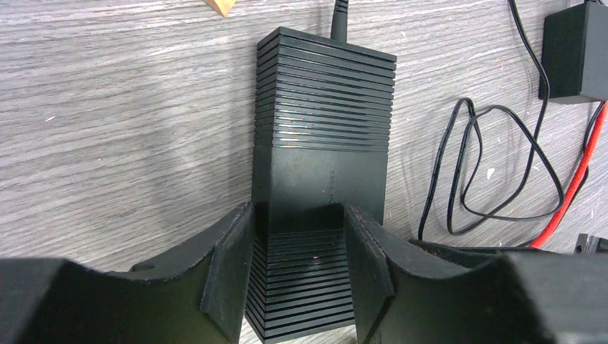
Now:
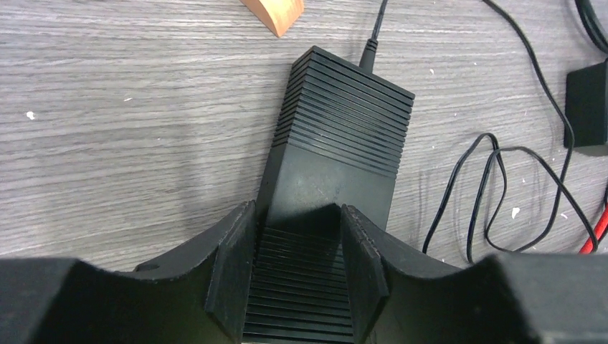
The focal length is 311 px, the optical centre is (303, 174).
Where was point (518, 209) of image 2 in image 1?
[493, 169]
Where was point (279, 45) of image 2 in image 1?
[226, 26]
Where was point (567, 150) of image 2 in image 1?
[542, 102]
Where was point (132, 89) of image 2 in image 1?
[53, 105]
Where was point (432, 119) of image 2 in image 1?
[405, 89]
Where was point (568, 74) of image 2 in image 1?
[546, 18]
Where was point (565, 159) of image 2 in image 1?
[540, 113]
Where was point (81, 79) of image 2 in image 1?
out of view
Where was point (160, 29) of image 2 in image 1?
[72, 24]
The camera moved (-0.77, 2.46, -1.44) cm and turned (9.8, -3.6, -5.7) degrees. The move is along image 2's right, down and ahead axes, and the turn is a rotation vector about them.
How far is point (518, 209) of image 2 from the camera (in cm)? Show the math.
Same point in image 1: (493, 169)
Lens distortion: small
Corrected for the turn = (493, 169) rotated by (-9.8, 3.6, 5.7) degrees = (521, 245)
Parallax in y = 245 − 209 = 36 px
Pixels from centre = 245 − 174 = 71 px
Depth = (focal length × move down − pixels from centre × move ahead) / parallax = (311 × 2.46 − 71 × (-1.44)) / 36 = (765.06 − (-102.24)) / 36 = 867.3 / 36 = 24.1 cm
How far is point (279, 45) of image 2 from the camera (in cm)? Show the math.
Same point in image 1: (226, 26)
Lens distortion: small
Corrected for the turn = (226, 26) rotated by (-9.8, 3.6, 5.7) degrees = (262, 83)
Parallax in y = 83 − 45 = 38 px
Pixels from centre = 83 − 174 = -91 px
Depth = (focal length × move down − pixels from centre × move ahead) / parallax = (311 × 2.46 − (-91) × (-1.44)) / 38 = (765.06 − 131.04) / 38 = 634.02 / 38 = 16.7 cm
